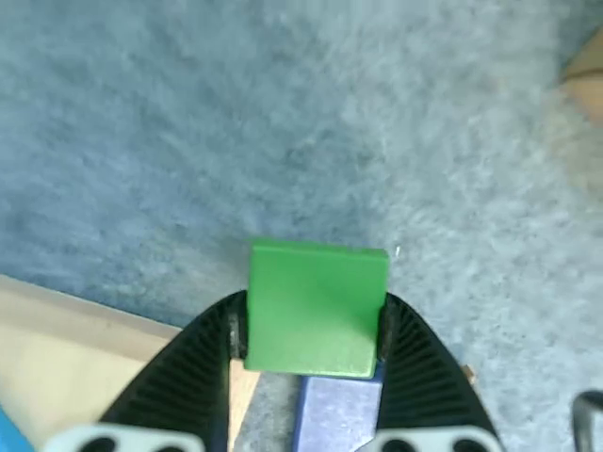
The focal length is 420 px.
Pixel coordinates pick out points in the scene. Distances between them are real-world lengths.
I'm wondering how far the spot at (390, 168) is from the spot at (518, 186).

I get 4.2 cm.

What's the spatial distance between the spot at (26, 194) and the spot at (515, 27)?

About 15.1 cm apart.

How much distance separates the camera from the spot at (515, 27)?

Its depth is about 12.3 cm.

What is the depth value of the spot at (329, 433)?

About 14.5 cm.

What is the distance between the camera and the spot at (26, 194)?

Depth: 12.6 cm.

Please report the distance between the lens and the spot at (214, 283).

Roughly 13.6 cm.

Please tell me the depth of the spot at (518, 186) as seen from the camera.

Approximately 13.6 cm.

